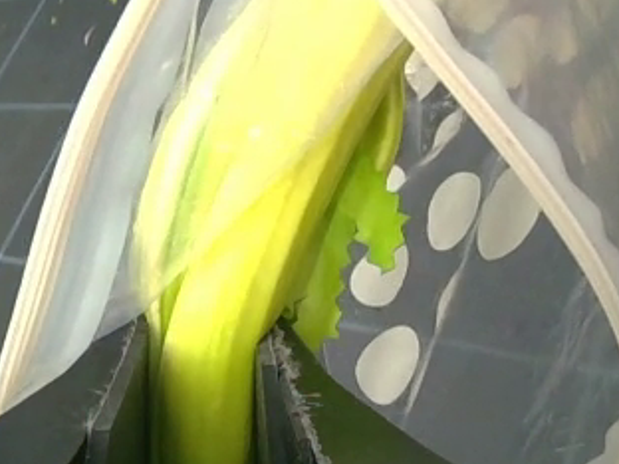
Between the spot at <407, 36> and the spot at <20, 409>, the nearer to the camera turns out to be the spot at <20, 409>.
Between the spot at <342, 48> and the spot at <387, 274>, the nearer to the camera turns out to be the spot at <342, 48>.
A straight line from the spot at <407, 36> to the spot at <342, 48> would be 1.0 centimeters long.
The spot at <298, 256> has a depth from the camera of 12.4 centimeters.
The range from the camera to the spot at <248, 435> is 12.1 centimeters.
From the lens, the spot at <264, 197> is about 12.0 centimeters away.
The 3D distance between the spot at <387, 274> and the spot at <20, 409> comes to 23.5 centimeters.
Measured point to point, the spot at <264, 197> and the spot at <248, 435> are 3.7 centimeters apart.
